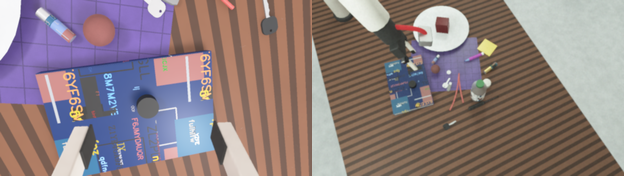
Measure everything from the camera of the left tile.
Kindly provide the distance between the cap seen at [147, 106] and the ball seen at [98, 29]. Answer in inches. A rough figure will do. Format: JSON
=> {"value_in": 5}
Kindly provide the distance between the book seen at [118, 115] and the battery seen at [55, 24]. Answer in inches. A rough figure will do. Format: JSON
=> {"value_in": 6}
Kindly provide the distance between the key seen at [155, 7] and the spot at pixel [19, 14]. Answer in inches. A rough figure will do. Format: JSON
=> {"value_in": 7}
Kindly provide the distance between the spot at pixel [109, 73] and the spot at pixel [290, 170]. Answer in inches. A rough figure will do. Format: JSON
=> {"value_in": 16}
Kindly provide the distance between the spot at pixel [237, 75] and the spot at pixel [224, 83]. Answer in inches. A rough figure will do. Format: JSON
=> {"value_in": 1}
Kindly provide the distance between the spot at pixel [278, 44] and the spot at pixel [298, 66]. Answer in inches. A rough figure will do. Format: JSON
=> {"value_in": 2}
